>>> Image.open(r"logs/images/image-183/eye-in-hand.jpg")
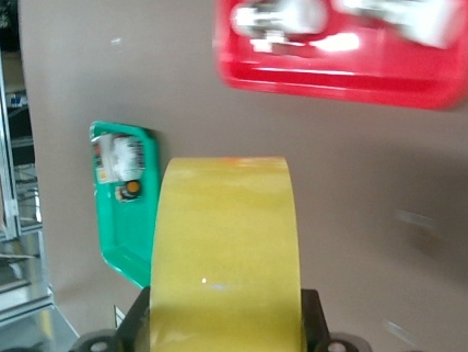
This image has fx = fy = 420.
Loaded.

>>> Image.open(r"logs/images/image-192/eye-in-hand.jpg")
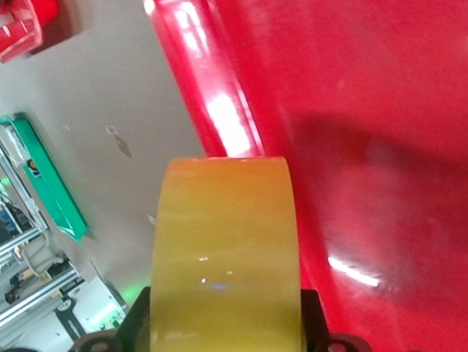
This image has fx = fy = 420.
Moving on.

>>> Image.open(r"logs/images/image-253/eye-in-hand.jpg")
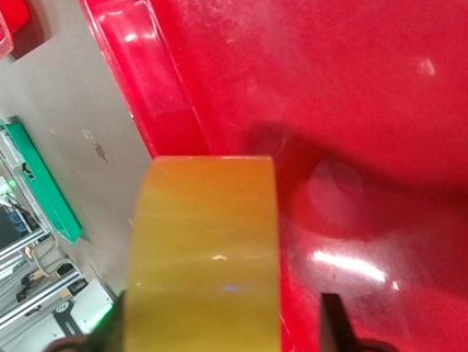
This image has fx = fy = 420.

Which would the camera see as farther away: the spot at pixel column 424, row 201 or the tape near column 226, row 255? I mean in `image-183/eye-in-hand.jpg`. spot at pixel column 424, row 201
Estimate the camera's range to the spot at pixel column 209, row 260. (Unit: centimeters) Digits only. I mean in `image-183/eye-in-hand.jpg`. 13.5
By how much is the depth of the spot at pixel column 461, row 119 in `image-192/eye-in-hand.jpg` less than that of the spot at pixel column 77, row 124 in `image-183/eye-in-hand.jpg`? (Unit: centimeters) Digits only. 95.6
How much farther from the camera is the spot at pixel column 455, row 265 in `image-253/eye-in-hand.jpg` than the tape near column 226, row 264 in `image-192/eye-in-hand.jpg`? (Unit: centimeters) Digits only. 2.2
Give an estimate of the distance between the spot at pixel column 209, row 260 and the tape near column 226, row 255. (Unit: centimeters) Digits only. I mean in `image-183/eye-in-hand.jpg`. 0.5
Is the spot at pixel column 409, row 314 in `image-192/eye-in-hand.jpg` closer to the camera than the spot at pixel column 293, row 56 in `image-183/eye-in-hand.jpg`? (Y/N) Y.
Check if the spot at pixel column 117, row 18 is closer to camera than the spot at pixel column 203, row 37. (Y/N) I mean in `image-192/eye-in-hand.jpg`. N.
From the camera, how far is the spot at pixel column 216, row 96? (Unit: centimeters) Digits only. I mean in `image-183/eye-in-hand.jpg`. 63.3
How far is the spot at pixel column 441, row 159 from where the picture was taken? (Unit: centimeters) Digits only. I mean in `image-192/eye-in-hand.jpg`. 17.2
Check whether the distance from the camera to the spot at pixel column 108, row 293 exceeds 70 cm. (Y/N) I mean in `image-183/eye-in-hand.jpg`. Y.
